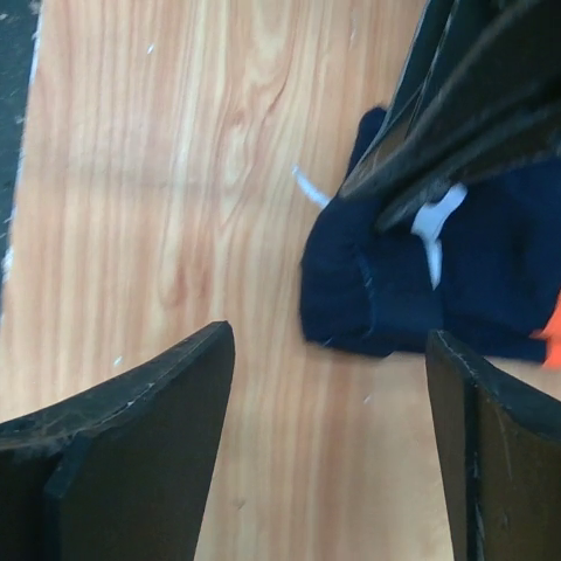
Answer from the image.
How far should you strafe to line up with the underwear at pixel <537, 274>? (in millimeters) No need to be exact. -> right: 87
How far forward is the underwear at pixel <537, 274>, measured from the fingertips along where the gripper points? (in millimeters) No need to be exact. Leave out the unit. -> 57
